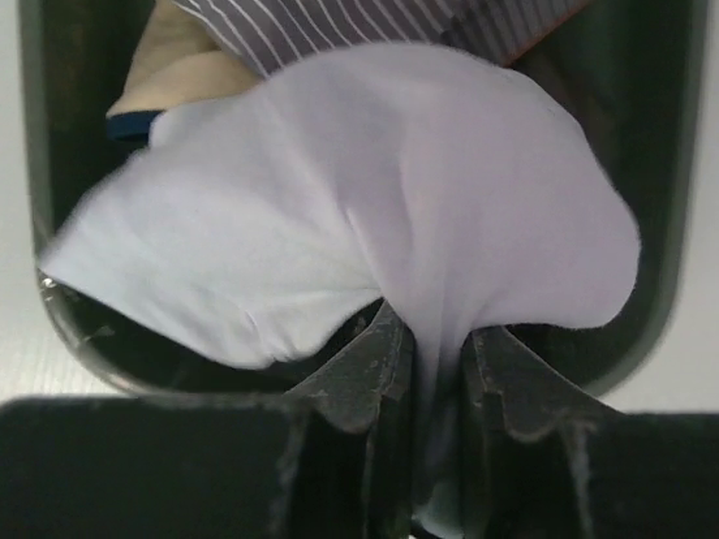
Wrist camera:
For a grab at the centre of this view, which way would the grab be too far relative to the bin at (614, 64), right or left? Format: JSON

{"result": "left"}

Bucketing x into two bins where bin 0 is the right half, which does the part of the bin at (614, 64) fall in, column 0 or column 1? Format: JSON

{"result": "column 0"}

